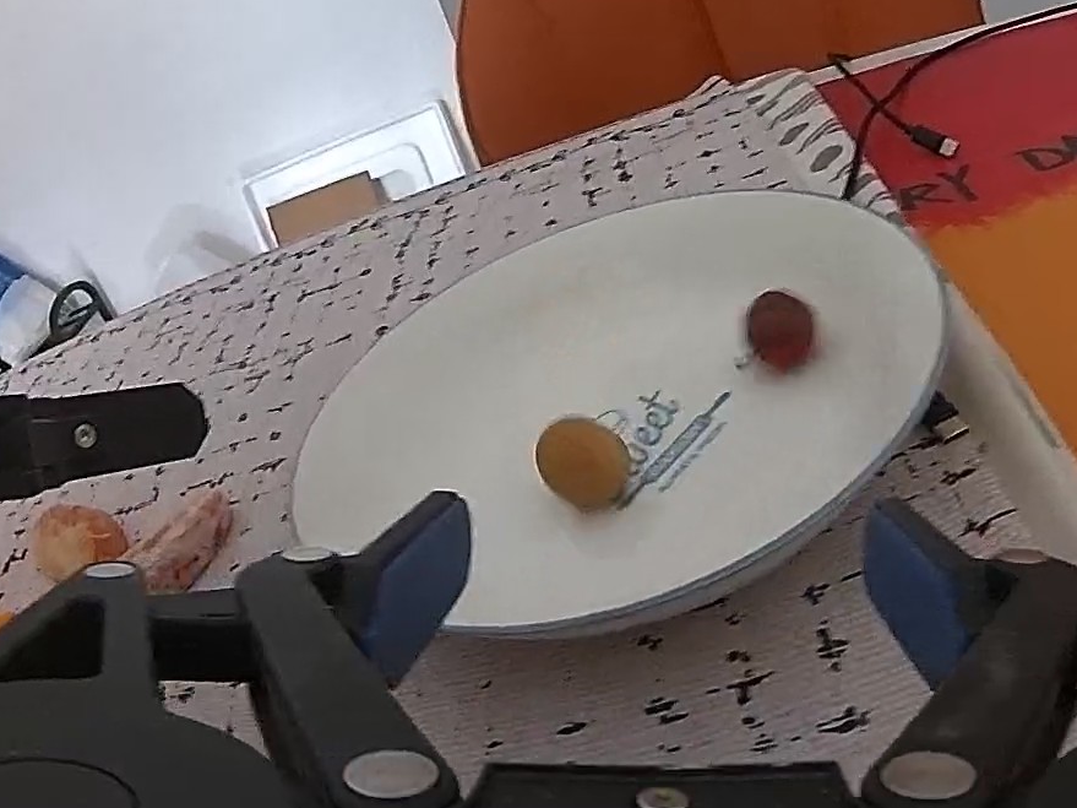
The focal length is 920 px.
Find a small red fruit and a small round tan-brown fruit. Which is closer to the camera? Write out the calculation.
Small red fruit: at (774, 320), depth ≈ 28.7 cm
Small round tan-brown fruit: at (585, 465), depth ≈ 26.0 cm
Compare the depths: 26.0 < 28.7
Closer to the camera: small round tan-brown fruit
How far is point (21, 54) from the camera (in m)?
1.57
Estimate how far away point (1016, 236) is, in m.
0.34
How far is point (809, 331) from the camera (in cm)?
28.8
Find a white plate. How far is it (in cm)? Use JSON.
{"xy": [619, 320], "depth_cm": 33.7}
